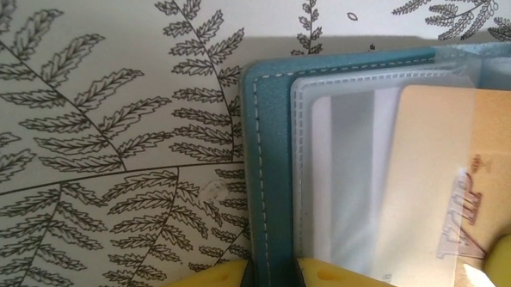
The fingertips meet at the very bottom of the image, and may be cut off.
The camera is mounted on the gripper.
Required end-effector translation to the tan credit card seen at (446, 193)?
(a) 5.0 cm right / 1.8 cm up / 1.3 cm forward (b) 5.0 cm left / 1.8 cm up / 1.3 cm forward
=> a
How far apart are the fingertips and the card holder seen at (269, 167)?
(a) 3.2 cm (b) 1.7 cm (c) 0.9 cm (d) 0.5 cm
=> a
